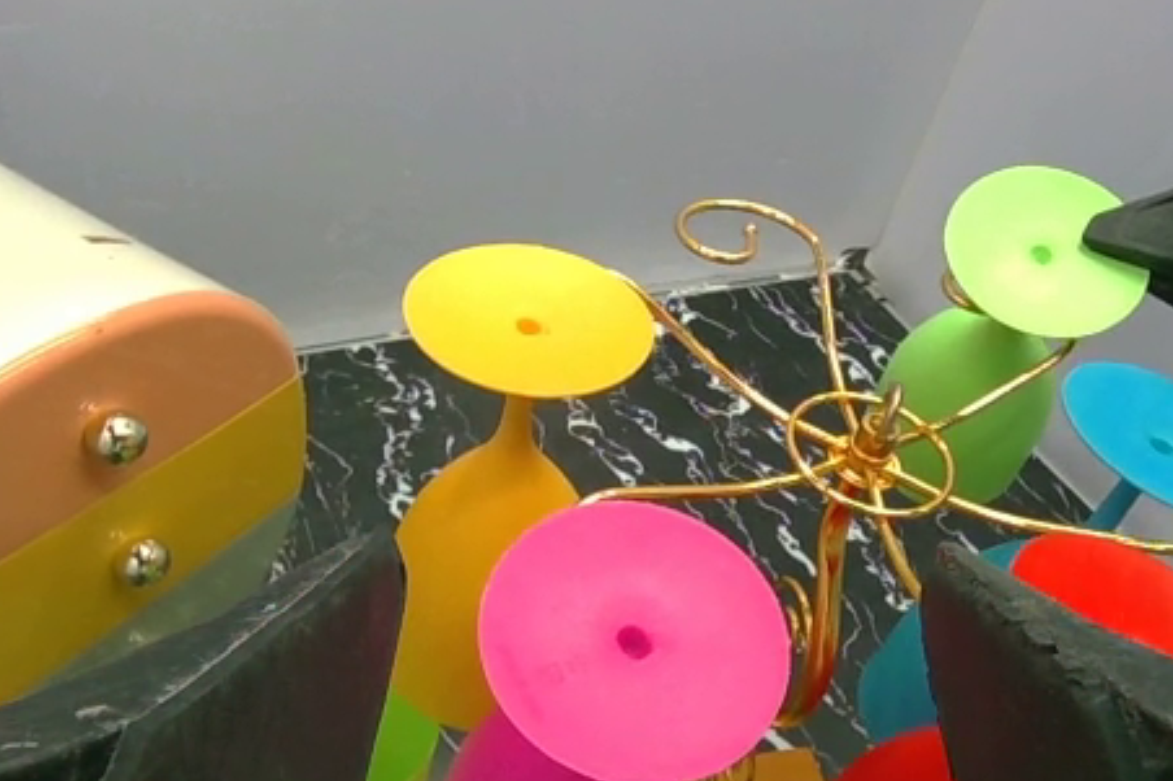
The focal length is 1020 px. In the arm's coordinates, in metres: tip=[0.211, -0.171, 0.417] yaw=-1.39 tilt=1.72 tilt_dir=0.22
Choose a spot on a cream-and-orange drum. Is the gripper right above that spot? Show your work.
Cream-and-orange drum: pixel (84, 413)
Going straight down, the gripper lands: below the picture
Error right in the picture ≈ -0.184 m
Error up in the picture ≈ 0.196 m
Picture right, in the arm's axes = (cos(yaw), sin(yaw)) = (cos(-1.39), sin(-1.39)) = (0.180, -0.984)
Picture up, in the arm's axes = (-sin(yaw), cos(yaw)) = (0.984, 0.180)
Move = error right × picture right + error up × picture up = -0.184 × (0.180, -0.984) + 0.196 × (0.984, 0.180) = (0.160, 0.216) m
Target = tip + move = (0.211, -0.171) + (0.160, 0.216) = (0.371, 0.045) m
Distance to move = √(0.160² + 0.216²) = 0.269 m
Lined up (within 0.02 m)? 0.269 ≥ 0.02, so no
